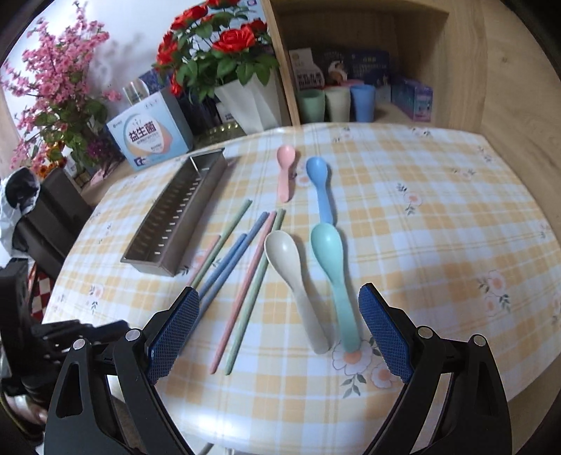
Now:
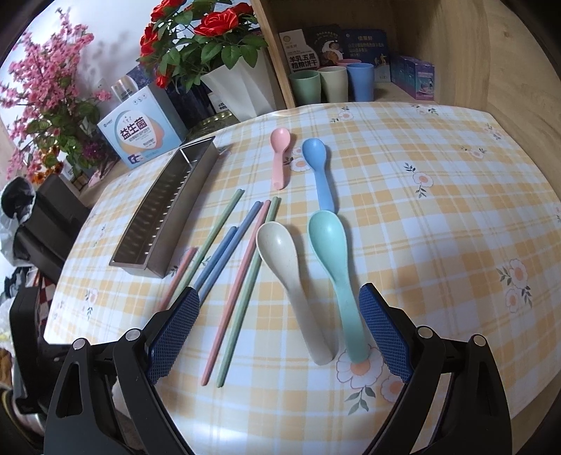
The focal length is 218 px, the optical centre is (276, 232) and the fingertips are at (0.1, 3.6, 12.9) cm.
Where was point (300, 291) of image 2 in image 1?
[303, 290]
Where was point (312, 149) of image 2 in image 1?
[315, 167]
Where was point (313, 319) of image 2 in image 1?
[314, 314]
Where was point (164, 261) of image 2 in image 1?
[175, 261]
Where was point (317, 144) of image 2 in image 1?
[320, 163]
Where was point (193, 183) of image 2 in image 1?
[204, 191]
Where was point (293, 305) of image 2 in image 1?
[297, 302]
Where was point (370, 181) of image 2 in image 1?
[365, 199]
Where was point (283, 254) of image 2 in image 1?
[288, 258]
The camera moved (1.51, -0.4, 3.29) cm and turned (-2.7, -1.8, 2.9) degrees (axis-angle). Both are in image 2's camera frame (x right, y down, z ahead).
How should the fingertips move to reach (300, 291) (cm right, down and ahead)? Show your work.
Same point in image 1: (303, 290)
Lens distortion: small
Without the rotation = (303, 290) rotated by (2.7, 1.8, -2.9) degrees = (312, 278)
Shift in y = 278 − 291 = -13 px
Pixels from centre = 278 − 232 = 46 px
Depth = (focal length × move down − pixels from centre × move ahead) / shift = (218 × (-0.4) − 46 × 3.29) / (-13) = (-87.2 − 151.34) / (-13) = -238.54 / (-13) = 18.3 cm
Right of the camera ≈ 2.1 cm
Down from the camera ≈ 5.1 cm
Offset = (right, down, depth) − fingertips = (2.1, 5.1, 18.3) − (0.1, 3.6, 12.9) = (2.0, 1.5, 5.4) cm
Would the fingertips close on that exact spot? no
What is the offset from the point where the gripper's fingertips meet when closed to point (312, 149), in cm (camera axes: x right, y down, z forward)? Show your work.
Same point in image 1: (315, 167)
Lens distortion: small
Without the rotation = (315, 167) rotated by (2.7, 1.8, -2.9) degrees = (319, 153)
Shift in x = 319 − 312 = 7 px, too small to triangulate
Depth by eye ≈ 30.1 cm
Right of the camera ≈ 5.3 cm
Down from the camera ≈ -12.3 cm
Offset = (right, down, depth) − fingertips = (5.3, -12.3, 30.1) − (0.1, 3.6, 12.9) = (5.2, -15.9, 17.2) cm
Would the fingertips close on that exact spot? no
